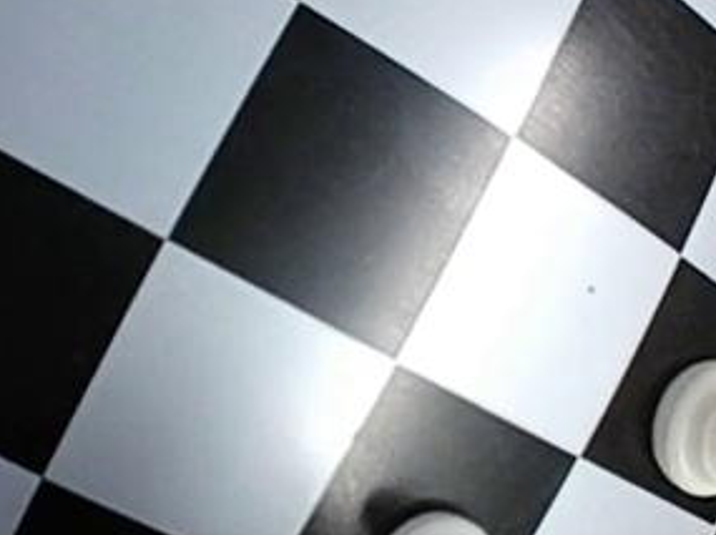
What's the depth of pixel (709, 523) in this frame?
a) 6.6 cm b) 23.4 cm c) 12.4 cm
c) 12.4 cm
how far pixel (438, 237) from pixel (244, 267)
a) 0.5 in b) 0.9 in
b) 0.9 in
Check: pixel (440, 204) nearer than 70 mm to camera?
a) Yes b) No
b) No
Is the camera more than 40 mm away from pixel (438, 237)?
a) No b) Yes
b) Yes
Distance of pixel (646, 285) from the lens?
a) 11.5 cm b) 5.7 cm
a) 11.5 cm
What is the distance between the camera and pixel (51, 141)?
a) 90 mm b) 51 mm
a) 90 mm
